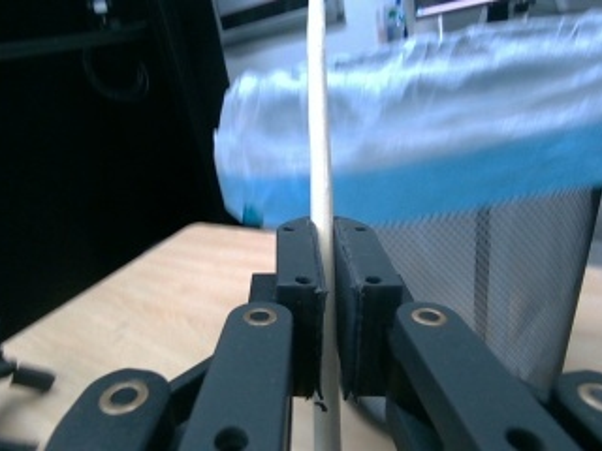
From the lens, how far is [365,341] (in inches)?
3.09

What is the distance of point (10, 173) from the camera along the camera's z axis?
1315 mm

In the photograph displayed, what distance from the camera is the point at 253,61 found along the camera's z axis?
1.784m

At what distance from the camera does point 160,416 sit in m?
0.052

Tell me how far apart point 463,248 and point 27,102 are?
5.076 feet

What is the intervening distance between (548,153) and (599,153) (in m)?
0.020

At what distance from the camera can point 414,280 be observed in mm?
238

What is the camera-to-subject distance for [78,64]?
4.730 ft

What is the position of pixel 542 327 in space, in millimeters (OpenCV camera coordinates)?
(152, 65, 262)

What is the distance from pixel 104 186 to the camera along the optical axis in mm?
1601

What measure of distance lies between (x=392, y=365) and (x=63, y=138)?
165.3cm

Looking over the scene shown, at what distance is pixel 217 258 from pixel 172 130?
1303 millimetres

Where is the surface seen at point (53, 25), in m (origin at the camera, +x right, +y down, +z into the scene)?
(-0.824, -0.668, 1.323)

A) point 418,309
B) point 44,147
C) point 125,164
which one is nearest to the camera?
point 418,309

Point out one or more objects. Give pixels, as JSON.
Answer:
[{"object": "mesh bin", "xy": [531, 264]}, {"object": "thin pale wooden stick", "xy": [318, 123]}]

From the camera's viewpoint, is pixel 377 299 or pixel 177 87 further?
pixel 177 87

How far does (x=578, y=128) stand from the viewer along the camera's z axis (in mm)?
162

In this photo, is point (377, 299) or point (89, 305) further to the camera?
point (89, 305)
